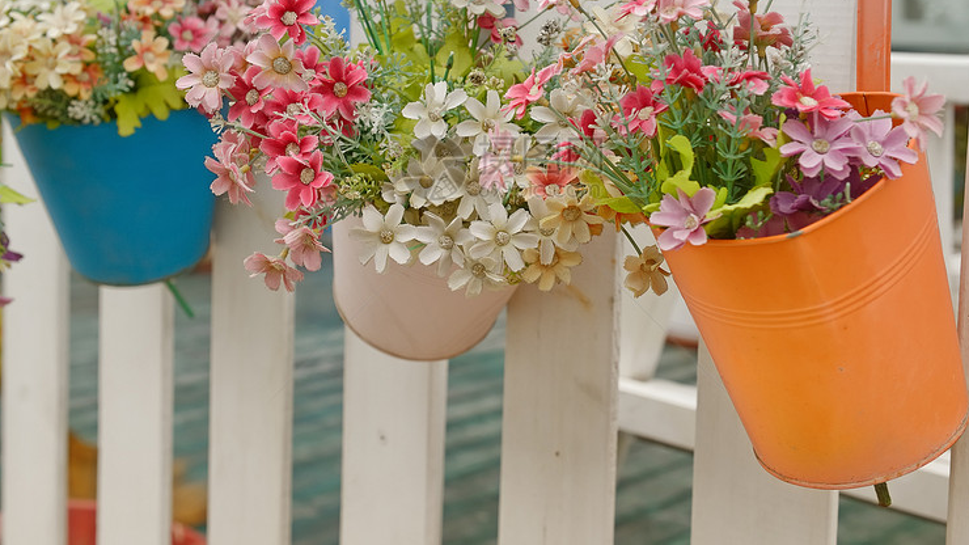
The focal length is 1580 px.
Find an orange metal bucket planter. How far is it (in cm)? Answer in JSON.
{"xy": [842, 287], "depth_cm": 53.6}
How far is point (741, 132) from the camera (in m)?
0.536
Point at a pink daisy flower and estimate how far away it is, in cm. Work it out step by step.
Pixel: (808, 97)
Endpoints: (778, 91), (849, 108)
Size in the image = √((849 − 778)² + (108 − 91)²) = 73 px
Real size ≈ 2.4 cm
Depth = focal length × real size / size in the image = 1580 × 2.4 / 73 = 51.9 cm
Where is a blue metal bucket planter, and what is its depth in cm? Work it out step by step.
Pixel: (125, 195)
Endpoints: (20, 146), (208, 227)
Size in the image = √((208 − 20)² + (227 − 146)²) = 205 px
Real size ≈ 10.3 cm
Depth = focal length × real size / size in the image = 1580 × 10.3 / 205 = 79.4 cm
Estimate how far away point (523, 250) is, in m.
0.595
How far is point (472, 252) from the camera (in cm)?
58.7
